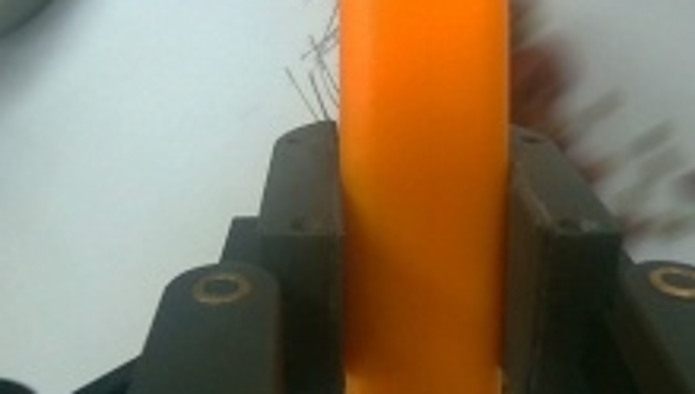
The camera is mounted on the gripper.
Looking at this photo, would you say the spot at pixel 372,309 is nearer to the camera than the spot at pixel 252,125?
yes
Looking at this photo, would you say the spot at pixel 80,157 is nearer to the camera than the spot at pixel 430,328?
no
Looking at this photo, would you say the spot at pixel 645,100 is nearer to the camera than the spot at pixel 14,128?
yes
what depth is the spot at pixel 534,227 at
Estimated at 8.0 cm.
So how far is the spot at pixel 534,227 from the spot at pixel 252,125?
Close to 17.8 cm.
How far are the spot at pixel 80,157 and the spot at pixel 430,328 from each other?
About 24.5 cm, straight-line.
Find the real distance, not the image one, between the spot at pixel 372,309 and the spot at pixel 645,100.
Close to 11.6 cm.
